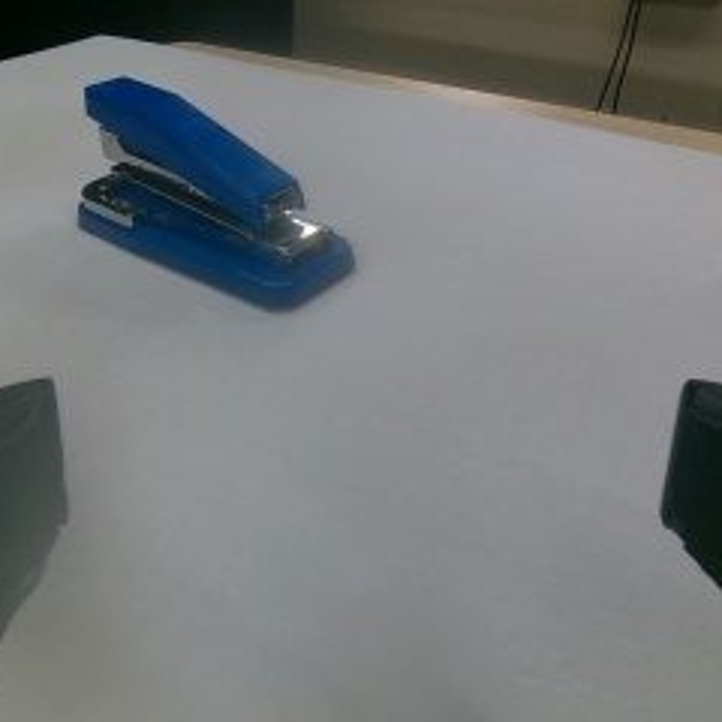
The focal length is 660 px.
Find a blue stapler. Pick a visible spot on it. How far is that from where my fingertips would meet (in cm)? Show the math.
Where the fingertips would meet: at (354, 398), depth ≈ 11.2 cm
Blue stapler: at (194, 203), depth ≈ 26.8 cm
Forward = object depth - fingertip depth = 26.8 - 11.2 = 15.6 cm
Right of the fingertips ≈ -5.3 cm
Down from the fingertips ≈ -7.1 cm
Total distance = √(forward² + right² + down²) = √(15.6² + (-5.3)² + (-7.1)²) = 17.9 cm
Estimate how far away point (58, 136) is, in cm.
40.5
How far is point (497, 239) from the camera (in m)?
0.284
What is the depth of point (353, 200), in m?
0.320
